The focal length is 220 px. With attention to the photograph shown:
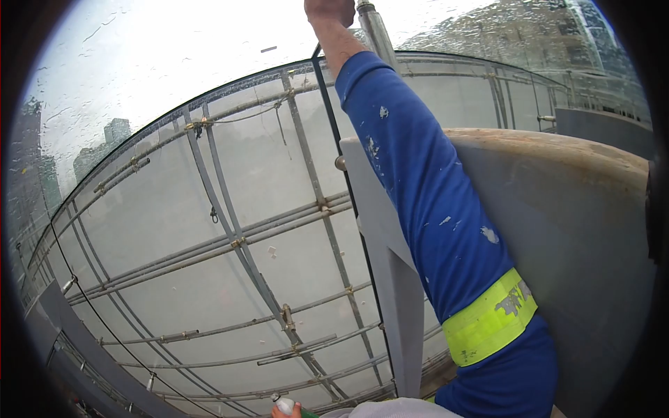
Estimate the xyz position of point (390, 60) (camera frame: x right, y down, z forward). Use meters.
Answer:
(0.097, -0.264, 0.304)

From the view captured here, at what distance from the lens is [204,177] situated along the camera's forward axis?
135.7 cm

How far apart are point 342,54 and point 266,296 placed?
5.808ft

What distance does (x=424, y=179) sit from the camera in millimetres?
171

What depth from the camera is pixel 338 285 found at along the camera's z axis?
2.096 m

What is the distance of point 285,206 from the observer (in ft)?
5.549

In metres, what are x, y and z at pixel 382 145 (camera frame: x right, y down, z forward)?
(0.046, -0.062, 0.198)

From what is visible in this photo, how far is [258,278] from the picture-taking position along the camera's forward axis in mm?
1553

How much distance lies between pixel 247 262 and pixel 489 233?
1.629 metres

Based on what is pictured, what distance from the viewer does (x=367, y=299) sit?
6.678 feet

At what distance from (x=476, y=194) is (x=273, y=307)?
1.885 meters

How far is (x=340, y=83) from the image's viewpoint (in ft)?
0.719

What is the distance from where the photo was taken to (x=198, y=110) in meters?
1.221

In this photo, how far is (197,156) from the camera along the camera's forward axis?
1.299 m

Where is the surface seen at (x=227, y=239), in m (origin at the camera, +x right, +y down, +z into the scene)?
(-0.818, 0.225, 1.468)

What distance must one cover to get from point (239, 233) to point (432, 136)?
61.50 inches
